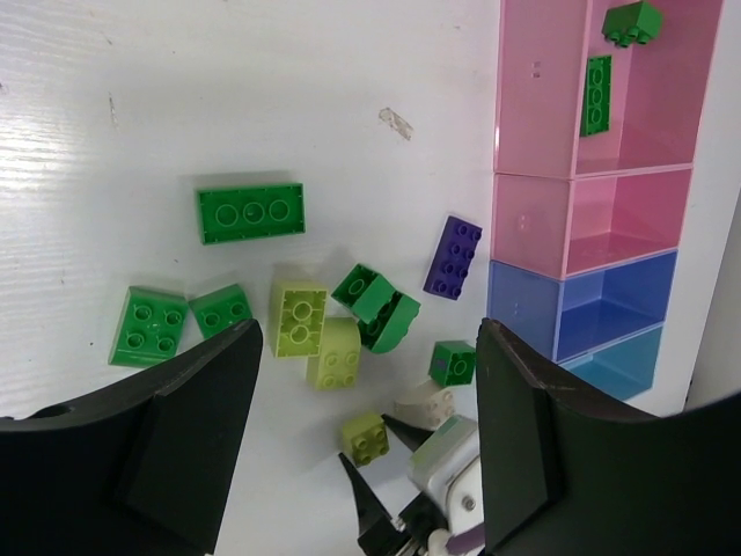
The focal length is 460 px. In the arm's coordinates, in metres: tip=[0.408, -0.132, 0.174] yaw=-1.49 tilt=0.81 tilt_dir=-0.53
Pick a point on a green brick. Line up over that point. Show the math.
Green brick: pixel (153, 315)
Where the gripper would land: (229, 254)
Offset right in the image ≈ -0.048 m
Offset up in the image ≈ -0.027 m
Image right, in the arm's axes = (cos(yaw), sin(yaw)) = (cos(-1.49), sin(-1.49)) = (0.081, -0.997)
Image up, in the arm's axes = (-sin(yaw), cos(yaw)) = (0.997, 0.081)
Move = offset right × image right + offset up × image up = -0.048 × (0.081, -0.997) + (-0.027) × (0.997, 0.081) = (-0.031, 0.046) m
Goal = tip + move = (0.408, -0.132) + (-0.031, 0.046) = (0.377, -0.086) m
Length of the move = √((-0.031)² + 0.046²) = 0.055 m
Lined up already (within 0.02 m)? 0.055 ≥ 0.02, so no
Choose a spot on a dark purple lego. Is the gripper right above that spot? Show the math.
Dark purple lego: pixel (456, 248)
Where the gripper would land: (229, 254)
Offset right in the image ≈ 0.177 m
Offset up in the image ≈ -0.010 m
Image right, in the arm's axes = (cos(yaw), sin(yaw)) = (cos(-1.49), sin(-1.49)) = (0.081, -0.997)
Image up, in the arm's axes = (-sin(yaw), cos(yaw)) = (0.997, 0.081)
Move = offset right × image right + offset up × image up = 0.177 × (0.081, -0.997) + (-0.010) × (0.997, 0.081) = (0.004, -0.177) m
Goal = tip + move = (0.408, -0.132) + (0.004, -0.177) = (0.412, -0.309) m
Length of the move = √(0.004² + (-0.177)²) = 0.177 m
Lined up (within 0.02 m)? 0.177 ≥ 0.02, so no
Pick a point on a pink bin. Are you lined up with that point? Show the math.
Pink bin: pixel (549, 37)
Where the gripper would land: (229, 254)
Offset right in the image ≈ 0.210 m
Offset up in the image ≈ 0.141 m
Image right, in the arm's axes = (cos(yaw), sin(yaw)) = (cos(-1.49), sin(-1.49)) = (0.081, -0.997)
Image up, in the arm's axes = (-sin(yaw), cos(yaw)) = (0.997, 0.081)
Move = offset right × image right + offset up × image up = 0.210 × (0.081, -0.997) + 0.141 × (0.997, 0.081) = (0.158, -0.198) m
Goal = tip + move = (0.408, -0.132) + (0.158, -0.198) = (0.566, -0.330) m
Length of the move = √(0.158² + (-0.198)²) = 0.253 m
Lined up (within 0.02 m)? 0.253 ≥ 0.02, so no
